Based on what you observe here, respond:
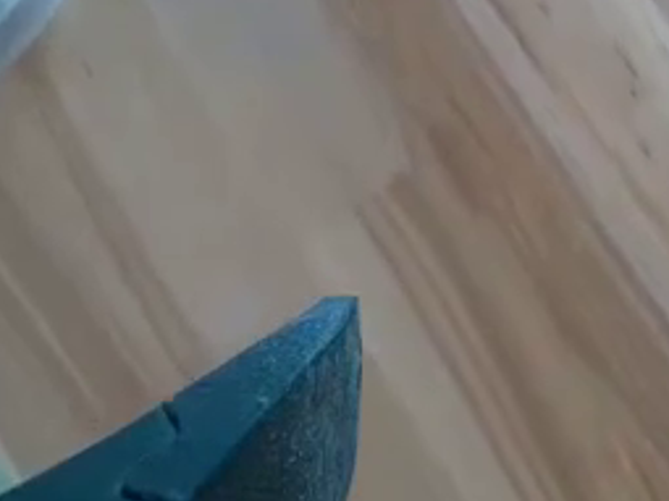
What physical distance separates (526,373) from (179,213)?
10.5cm

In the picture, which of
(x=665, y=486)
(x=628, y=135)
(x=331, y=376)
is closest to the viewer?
(x=331, y=376)

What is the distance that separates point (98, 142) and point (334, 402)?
0.570ft

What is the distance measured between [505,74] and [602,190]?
1.80 inches

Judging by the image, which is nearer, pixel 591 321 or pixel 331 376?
pixel 331 376

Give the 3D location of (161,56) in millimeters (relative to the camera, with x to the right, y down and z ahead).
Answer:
(-48, -56, 255)

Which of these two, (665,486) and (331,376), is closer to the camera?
(331,376)

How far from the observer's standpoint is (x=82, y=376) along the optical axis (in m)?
0.237

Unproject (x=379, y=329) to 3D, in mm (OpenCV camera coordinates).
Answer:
(13, 21, 237)

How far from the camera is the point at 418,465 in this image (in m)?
0.229

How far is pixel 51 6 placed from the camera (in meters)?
0.259

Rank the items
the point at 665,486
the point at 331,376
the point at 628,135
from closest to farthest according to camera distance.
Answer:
the point at 331,376
the point at 665,486
the point at 628,135

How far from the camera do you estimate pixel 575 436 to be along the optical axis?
0.750 feet

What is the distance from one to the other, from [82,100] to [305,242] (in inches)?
2.93

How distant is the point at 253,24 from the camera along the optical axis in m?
0.256

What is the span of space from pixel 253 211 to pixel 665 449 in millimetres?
132

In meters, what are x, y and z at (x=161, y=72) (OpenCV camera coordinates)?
(-0.048, -0.051, 0.254)

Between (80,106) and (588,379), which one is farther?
(80,106)

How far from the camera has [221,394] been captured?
8.3cm

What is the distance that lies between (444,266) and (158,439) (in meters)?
0.171

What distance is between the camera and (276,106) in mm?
251

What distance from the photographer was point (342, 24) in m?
0.255

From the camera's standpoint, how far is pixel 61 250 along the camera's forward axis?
0.801 ft
